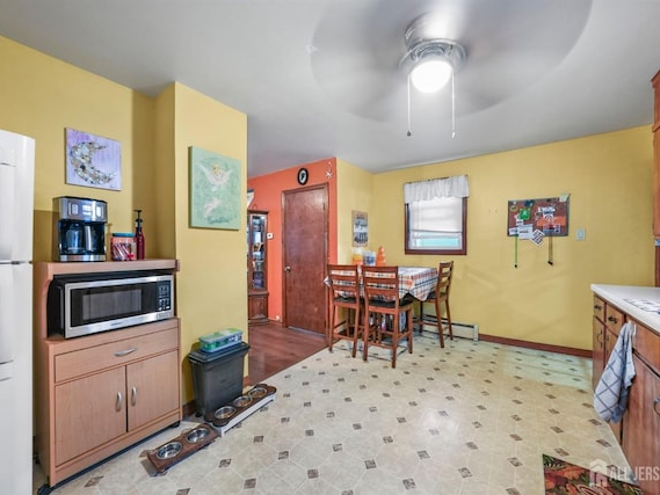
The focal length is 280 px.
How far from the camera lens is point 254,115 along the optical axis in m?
2.54

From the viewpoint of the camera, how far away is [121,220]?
2101mm

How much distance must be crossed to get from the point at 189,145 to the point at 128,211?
667 millimetres

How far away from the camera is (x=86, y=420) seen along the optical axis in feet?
5.11

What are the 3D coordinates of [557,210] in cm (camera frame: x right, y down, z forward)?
(259, -42, 307)

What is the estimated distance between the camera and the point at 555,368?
271 centimetres

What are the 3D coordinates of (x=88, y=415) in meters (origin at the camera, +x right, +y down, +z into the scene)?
(-1.30, 0.91, 1.57)

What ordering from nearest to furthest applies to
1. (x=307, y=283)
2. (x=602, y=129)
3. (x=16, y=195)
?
(x=16, y=195) < (x=602, y=129) < (x=307, y=283)

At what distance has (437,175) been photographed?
154 inches

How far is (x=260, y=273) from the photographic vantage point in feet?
15.0

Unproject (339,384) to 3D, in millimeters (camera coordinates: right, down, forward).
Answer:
(93, 1231, 2512)

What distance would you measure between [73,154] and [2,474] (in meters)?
1.71

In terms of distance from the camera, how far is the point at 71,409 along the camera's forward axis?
1509 millimetres

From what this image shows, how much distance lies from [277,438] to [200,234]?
154cm

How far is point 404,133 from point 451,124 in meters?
0.48

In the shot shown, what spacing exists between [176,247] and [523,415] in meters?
2.80

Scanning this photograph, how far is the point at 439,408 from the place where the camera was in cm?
209

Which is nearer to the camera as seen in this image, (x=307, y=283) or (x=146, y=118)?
(x=146, y=118)

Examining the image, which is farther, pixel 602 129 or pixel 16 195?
pixel 602 129

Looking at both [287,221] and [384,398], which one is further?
[287,221]

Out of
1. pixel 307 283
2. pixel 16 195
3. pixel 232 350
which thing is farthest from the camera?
pixel 307 283

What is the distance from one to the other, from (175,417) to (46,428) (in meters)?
0.64

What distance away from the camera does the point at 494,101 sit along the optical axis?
216 cm
